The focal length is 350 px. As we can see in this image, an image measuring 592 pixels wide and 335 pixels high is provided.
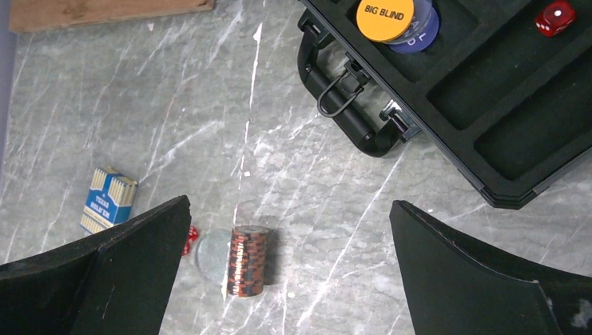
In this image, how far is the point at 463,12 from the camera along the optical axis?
27.0 centimetres

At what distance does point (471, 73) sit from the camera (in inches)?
10.88

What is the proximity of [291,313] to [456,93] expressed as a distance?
0.275m

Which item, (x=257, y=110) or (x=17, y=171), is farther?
(x=17, y=171)

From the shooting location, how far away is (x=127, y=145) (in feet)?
1.609

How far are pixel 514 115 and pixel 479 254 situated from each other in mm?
225

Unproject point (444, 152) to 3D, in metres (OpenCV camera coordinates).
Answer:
(0.116, -0.012, 0.267)

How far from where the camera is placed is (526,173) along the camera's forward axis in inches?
9.60

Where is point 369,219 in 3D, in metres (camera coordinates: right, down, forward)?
(0.073, 0.051, 0.343)

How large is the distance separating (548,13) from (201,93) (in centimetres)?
35.8

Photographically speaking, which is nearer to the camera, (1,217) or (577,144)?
(577,144)

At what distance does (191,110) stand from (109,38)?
19.9 cm

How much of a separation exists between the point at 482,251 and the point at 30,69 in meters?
0.743

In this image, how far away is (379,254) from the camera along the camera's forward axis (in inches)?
13.32

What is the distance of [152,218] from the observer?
0.115m

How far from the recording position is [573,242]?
27.3cm

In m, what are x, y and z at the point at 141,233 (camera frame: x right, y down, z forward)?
(-0.047, 0.020, 0.107)

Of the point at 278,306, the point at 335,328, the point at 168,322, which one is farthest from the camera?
the point at 168,322

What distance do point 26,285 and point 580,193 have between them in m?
0.346

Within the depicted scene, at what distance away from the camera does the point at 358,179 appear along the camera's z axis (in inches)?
13.73

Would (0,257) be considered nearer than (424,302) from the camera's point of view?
No

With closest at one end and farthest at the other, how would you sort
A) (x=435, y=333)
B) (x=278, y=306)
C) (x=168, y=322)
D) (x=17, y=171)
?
(x=435, y=333) → (x=278, y=306) → (x=168, y=322) → (x=17, y=171)

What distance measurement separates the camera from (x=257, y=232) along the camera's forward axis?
1.208 ft
